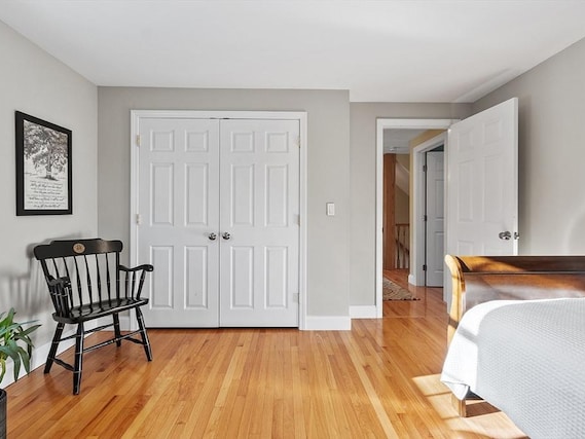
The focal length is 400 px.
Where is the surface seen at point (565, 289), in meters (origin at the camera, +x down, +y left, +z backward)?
(0.37, -1.46, -2.12)

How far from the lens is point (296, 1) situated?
224 cm

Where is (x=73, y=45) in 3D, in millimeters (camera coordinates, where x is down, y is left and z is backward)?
(-1249, 1574, -2867)

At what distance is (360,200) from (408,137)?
104 inches

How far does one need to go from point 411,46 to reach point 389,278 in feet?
15.2

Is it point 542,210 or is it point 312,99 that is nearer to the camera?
point 542,210

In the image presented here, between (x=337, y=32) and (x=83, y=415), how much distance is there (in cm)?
275

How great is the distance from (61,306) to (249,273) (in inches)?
63.9

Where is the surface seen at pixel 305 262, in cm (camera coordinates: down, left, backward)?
(41, -13, -378)

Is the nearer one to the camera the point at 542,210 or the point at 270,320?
the point at 542,210

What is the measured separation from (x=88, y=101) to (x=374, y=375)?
333 cm

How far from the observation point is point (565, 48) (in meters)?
2.87

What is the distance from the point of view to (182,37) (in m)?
2.71

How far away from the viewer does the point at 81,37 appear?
273 cm

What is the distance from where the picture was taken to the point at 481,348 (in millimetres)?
1806

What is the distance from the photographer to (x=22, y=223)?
2.71 metres

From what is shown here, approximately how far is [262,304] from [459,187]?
2300 mm

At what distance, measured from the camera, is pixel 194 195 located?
12.4 ft

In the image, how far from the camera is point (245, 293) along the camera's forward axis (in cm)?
380

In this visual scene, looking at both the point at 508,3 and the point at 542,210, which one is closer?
the point at 508,3

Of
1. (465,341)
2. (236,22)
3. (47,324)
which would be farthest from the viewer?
(47,324)

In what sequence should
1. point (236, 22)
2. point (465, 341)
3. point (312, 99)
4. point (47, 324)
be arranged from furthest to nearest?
1. point (312, 99)
2. point (47, 324)
3. point (236, 22)
4. point (465, 341)

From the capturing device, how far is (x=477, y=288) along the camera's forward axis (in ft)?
6.86
